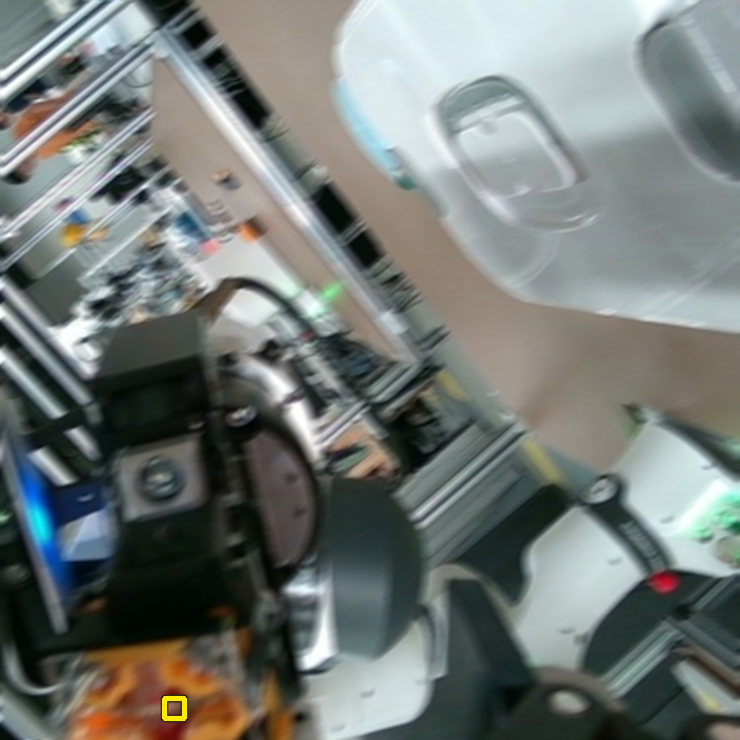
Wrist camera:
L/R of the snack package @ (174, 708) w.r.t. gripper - Left
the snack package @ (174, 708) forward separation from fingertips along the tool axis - 1.0 centimeters
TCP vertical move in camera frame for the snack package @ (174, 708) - Down
